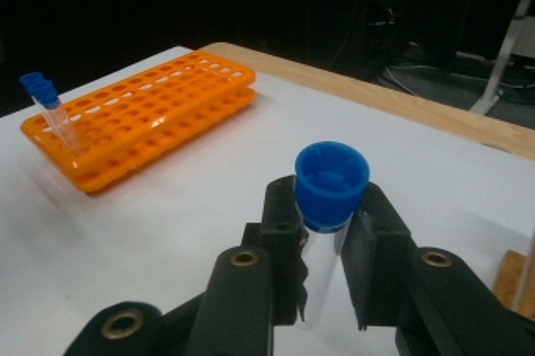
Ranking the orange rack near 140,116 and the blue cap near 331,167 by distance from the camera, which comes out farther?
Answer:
Seen from the camera, of the orange rack near 140,116 and the blue cap near 331,167 the further one is the orange rack.
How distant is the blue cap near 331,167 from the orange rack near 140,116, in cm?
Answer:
The 3D distance between the orange rack near 140,116 and the blue cap near 331,167 comes to 32.7cm.
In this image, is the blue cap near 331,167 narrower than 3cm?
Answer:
yes
